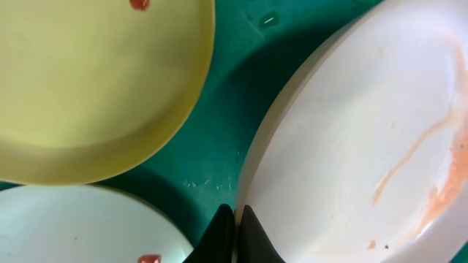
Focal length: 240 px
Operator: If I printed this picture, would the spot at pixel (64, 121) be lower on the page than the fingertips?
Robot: no
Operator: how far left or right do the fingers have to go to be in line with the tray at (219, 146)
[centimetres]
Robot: 1.1 centimetres left
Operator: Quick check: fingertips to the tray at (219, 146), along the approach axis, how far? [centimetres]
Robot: 7.3 centimetres
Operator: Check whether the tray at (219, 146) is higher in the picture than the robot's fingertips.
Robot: yes
